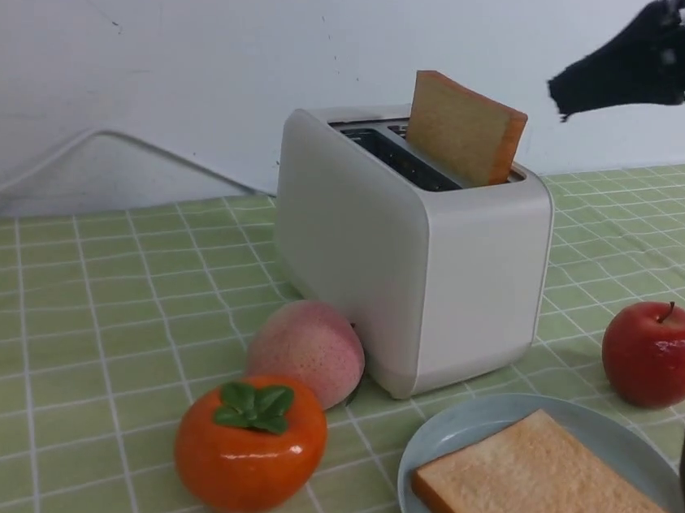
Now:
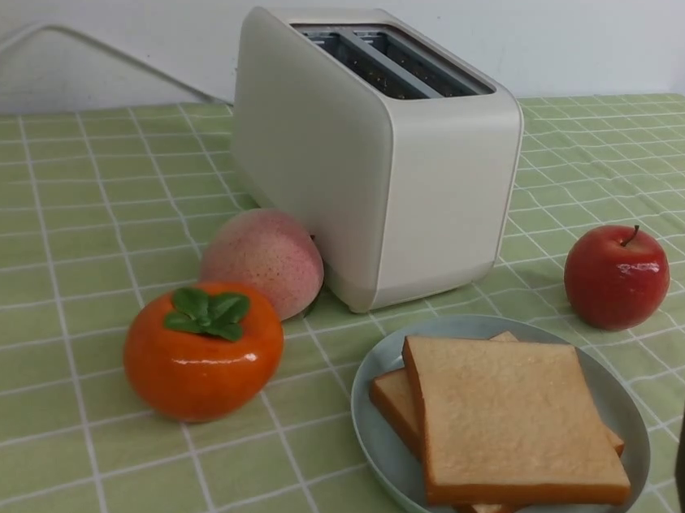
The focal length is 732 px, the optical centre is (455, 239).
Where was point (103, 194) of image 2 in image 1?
[153, 289]
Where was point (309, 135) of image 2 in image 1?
[348, 228]
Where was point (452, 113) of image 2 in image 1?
[484, 202]
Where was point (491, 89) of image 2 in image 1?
[521, 176]
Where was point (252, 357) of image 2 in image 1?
[297, 450]
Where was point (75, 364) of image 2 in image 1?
[127, 460]
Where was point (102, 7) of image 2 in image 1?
[152, 112]
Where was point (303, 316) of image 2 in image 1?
[345, 404]
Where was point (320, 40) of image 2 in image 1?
[357, 137]
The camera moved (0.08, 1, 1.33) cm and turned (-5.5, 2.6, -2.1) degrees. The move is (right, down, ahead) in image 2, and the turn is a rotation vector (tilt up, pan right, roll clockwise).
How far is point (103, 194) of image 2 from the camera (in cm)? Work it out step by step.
Match in image 1: (153, 289)
Lens distortion: small
With the camera's turn undone = (153, 289) rotated by (5.5, -2.6, 2.1) degrees = (113, 207)
Parallax in y = 207 − 194 = 13 px
Pixels from centre = 207 − 239 = -32 px
Depth = (focal length × move down − pixels from centre × move ahead) ÷ parallax = (732 × 1 − (-32) × 1.33) ÷ 13 = (732 − (-42.56)) ÷ 13 = 774.56 ÷ 13 = 59.6 cm
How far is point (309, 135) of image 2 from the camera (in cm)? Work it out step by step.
Match in image 1: (348, 228)
Lens distortion: small
With the camera's turn undone = (348, 228) rotated by (5.5, -2.6, 2.1) degrees = (315, 152)
Parallax in y = 152 − 135 = 17 px
Pixels from centre = 152 − 239 = -87 px
Depth = (focal length × move down − pixels from centre × move ahead) ÷ parallax = (732 × 1 − (-87) × 1.33) ÷ 17 = (732 − (-115.71)) ÷ 17 = 847.71 ÷ 17 = 49.9 cm
